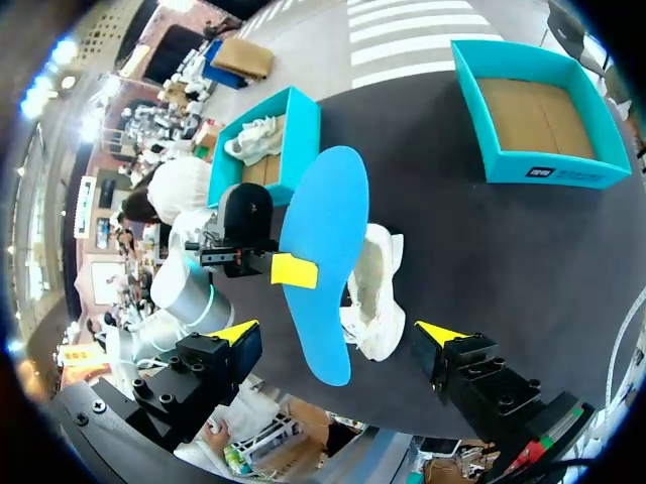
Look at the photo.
sensor-to-insole located at x=324, y=231 distance ... 179 mm
more remote of the spot at x=266, y=236 and the spot at x=369, y=177 ... the spot at x=369, y=177
the spot at x=335, y=75 observed depth ... 1447 mm
the spot at x=473, y=224 to the spot at x=346, y=381 depth separation ... 152 mm
deeper object, the spot at x=179, y=247 vs the spot at x=238, y=407 ... the spot at x=238, y=407
distance from the spot at x=369, y=177 to the spot at x=238, y=407 ... 994 mm
